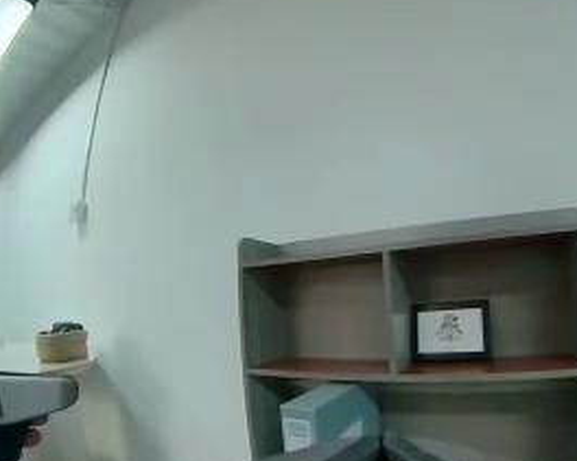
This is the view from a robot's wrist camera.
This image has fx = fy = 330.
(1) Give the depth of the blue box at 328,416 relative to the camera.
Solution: 41.9 centimetres.
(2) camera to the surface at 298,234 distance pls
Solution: 77.6 centimetres.
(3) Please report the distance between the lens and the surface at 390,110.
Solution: 70.5 centimetres.
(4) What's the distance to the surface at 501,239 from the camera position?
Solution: 41.8 centimetres.
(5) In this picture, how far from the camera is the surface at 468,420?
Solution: 47.5 centimetres.
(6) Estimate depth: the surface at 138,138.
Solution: 126.4 centimetres.
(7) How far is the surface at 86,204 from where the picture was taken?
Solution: 143.4 centimetres.
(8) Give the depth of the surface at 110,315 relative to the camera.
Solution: 119.1 centimetres.
